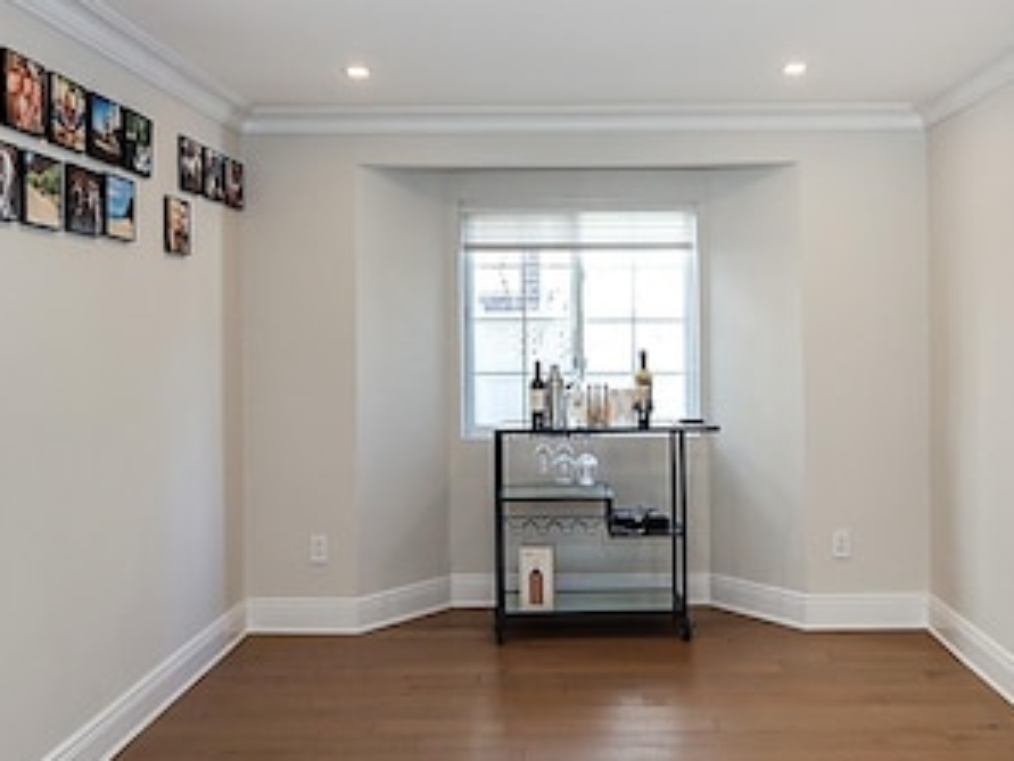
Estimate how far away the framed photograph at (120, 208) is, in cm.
349.0
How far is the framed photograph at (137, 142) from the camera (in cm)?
360.5
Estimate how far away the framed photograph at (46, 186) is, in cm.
298.5
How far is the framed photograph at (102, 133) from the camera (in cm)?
336.5
